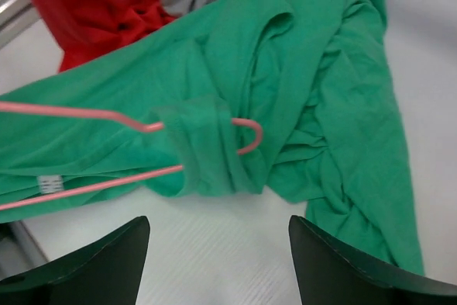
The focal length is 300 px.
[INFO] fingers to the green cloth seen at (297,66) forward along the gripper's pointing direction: 0.172m
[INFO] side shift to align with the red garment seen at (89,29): 0.141m to the left
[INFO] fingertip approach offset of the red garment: 0.260m
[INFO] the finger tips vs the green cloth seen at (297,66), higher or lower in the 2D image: lower
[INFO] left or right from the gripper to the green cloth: right
